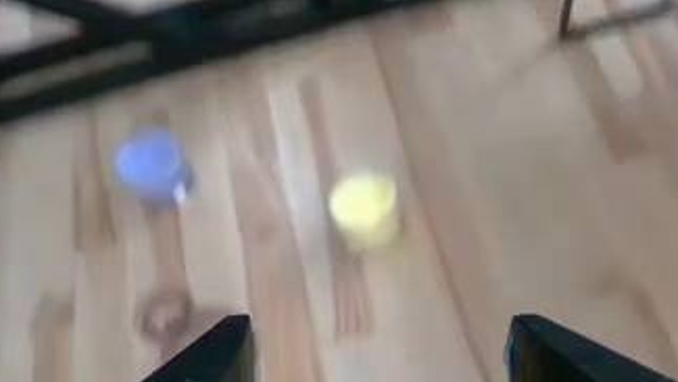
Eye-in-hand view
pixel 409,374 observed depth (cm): 44.1
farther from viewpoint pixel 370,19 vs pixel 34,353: pixel 370,19
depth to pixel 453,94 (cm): 55.3
